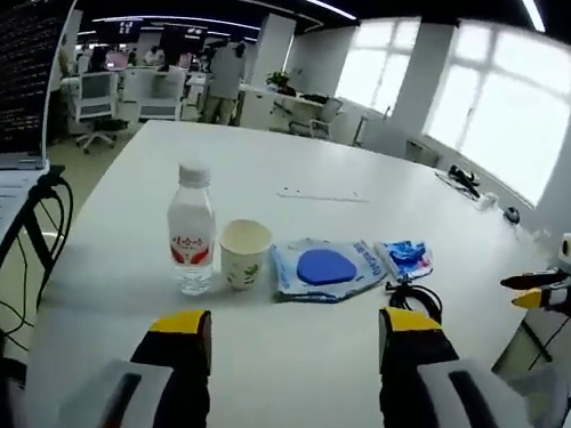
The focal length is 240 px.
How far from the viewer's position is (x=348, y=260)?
421 mm

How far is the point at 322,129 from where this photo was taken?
3253 millimetres

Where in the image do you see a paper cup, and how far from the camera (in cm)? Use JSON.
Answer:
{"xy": [246, 252], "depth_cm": 28.9}

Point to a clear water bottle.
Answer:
(190, 232)

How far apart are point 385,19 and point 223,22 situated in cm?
379.1

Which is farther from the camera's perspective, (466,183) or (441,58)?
(441,58)

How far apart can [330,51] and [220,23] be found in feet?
9.147

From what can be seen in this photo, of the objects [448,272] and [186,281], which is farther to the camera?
[448,272]

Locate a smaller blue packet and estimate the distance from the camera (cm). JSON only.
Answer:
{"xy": [405, 258], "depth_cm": 45.0}

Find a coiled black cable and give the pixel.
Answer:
[415,293]

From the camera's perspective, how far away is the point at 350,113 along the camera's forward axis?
3.623 m

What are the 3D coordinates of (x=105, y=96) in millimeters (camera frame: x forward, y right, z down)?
(1723, -1846, -1165)

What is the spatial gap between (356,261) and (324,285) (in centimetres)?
9.4

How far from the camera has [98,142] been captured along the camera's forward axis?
7.058 feet

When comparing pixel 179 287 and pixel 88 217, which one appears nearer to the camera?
pixel 179 287

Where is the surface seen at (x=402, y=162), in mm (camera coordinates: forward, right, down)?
(1339, 718, -314)

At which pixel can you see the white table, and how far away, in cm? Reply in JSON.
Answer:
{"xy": [299, 179], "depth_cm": 69.8}

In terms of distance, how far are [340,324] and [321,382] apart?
0.325 ft

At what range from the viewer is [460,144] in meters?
2.186

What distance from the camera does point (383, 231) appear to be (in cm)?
56.9

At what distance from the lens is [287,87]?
134.88 inches

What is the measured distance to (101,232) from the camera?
329mm
